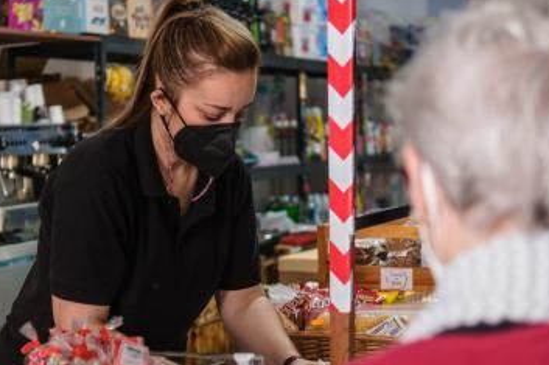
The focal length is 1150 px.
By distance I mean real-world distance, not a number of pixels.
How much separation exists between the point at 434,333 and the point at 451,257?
83mm

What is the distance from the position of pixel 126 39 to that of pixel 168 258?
3626 millimetres

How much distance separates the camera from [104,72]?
5.92 meters

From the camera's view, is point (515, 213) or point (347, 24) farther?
point (347, 24)

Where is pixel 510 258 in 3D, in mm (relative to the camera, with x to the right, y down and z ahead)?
(236, 77, 1177)

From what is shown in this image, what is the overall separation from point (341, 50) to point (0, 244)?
2967mm

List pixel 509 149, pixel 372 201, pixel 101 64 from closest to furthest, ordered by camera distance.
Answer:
pixel 509 149 → pixel 101 64 → pixel 372 201

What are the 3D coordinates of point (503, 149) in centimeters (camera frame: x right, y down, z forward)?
(22, -3, 115)

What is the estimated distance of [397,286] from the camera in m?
3.32

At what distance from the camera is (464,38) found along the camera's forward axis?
1205 mm

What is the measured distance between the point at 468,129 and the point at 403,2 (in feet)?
32.4

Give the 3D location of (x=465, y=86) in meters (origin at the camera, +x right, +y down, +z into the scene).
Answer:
(0.19, -0.10, 1.17)

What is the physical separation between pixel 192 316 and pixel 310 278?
7.80ft

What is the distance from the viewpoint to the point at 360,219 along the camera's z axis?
10.2ft

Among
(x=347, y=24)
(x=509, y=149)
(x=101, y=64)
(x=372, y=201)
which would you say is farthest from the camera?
(x=372, y=201)

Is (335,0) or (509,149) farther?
(335,0)

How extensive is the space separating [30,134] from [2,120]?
0.14m

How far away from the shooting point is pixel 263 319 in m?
2.84

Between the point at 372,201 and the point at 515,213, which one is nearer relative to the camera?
the point at 515,213

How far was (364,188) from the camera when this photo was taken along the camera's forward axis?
27.5 feet

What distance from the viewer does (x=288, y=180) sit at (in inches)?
389

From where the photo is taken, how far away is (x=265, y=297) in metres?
2.93

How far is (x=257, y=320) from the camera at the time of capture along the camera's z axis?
2.85 metres
